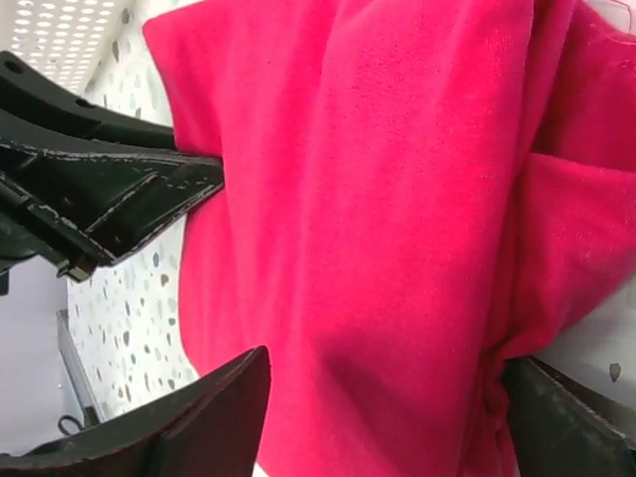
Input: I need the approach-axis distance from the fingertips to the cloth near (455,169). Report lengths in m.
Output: 0.015 metres
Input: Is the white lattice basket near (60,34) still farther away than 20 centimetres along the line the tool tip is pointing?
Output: yep
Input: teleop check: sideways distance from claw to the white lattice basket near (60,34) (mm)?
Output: left: 246 millimetres
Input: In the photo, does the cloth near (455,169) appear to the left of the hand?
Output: nope
